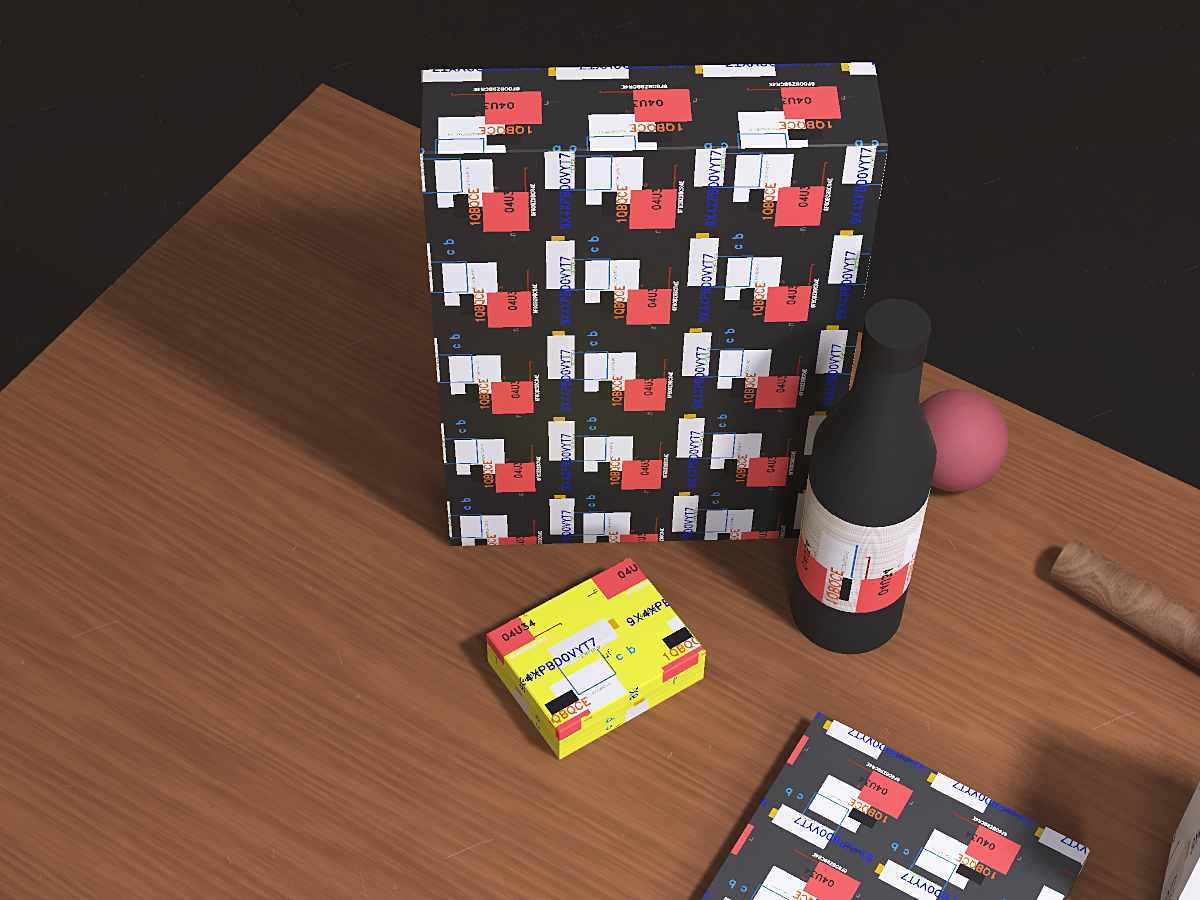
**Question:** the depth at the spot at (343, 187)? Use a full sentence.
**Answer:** The depth at the spot at (343, 187) is 133.6 cm.

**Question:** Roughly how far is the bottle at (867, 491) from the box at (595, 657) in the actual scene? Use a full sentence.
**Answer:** The 3D distance between the bottle at (867, 491) and the box at (595, 657) comes to 17.3 cm.

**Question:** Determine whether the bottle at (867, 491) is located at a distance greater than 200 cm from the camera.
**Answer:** no

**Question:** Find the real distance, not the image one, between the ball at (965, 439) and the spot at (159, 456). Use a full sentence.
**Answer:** Measured point to point, the ball at (965, 439) and the spot at (159, 456) are 44.8 cm apart.

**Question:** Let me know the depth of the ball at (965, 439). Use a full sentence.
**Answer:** The ball at (965, 439) lies at roughly 115.3 cm from the camera.

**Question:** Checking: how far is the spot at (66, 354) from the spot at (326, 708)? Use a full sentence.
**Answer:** Measured in 3D, the distance from the spot at (66, 354) to the spot at (326, 708) is 29.3 cm.

